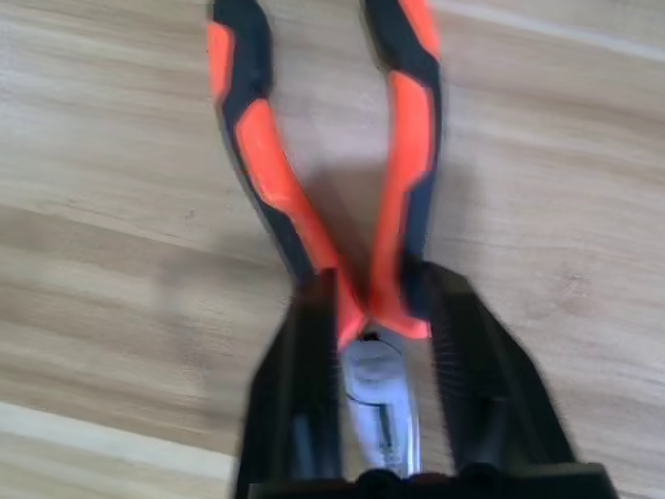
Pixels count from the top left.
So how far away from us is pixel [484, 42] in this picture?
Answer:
The distance between the lens and pixel [484, 42] is 136 mm.
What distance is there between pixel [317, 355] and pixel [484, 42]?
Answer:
From pixel [317, 355] to pixel [484, 42] it is 96 mm.
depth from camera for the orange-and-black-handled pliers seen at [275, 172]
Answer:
The orange-and-black-handled pliers seen at [275, 172] sits 141 mm from the camera.
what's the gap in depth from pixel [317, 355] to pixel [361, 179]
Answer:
Behind pixel [317, 355], at a greater camera distance, sits pixel [361, 179], by 52 mm.
